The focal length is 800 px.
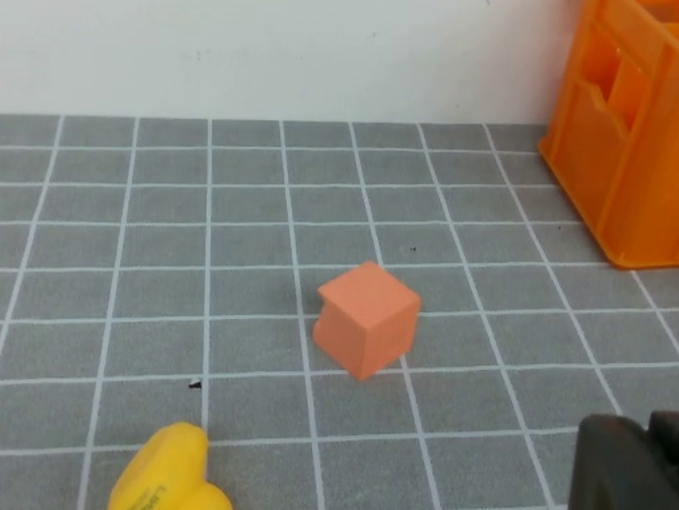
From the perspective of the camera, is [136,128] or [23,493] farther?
[136,128]

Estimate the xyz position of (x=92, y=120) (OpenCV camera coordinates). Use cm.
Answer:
(-17.3, -9.4, 56.7)

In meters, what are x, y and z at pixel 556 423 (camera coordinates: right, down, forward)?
(0.103, 0.080, 0.384)

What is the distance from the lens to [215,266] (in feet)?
1.49

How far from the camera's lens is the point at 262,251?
46.8 cm

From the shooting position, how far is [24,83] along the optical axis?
55.2 cm

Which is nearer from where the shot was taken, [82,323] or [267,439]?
[267,439]

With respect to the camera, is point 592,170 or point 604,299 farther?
point 592,170

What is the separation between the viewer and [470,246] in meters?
0.49

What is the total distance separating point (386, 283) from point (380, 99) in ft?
0.74

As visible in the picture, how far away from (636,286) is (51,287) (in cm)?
32.7

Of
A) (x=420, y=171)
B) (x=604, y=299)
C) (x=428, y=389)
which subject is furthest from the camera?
(x=420, y=171)

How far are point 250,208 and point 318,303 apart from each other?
0.10 metres

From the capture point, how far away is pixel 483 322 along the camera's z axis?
1.427 ft

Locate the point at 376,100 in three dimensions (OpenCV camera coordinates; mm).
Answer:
(27, -111, 583)

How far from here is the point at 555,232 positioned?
1.651 feet

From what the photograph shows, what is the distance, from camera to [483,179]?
1.786 ft

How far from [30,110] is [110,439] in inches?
11.84

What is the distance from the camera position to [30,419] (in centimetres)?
36.2

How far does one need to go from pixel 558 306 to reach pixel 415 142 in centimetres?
17.9

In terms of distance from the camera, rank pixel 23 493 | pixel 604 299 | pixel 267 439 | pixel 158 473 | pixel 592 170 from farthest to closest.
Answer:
pixel 592 170 → pixel 604 299 → pixel 267 439 → pixel 23 493 → pixel 158 473

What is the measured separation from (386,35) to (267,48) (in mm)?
81

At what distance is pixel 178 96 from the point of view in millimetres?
568
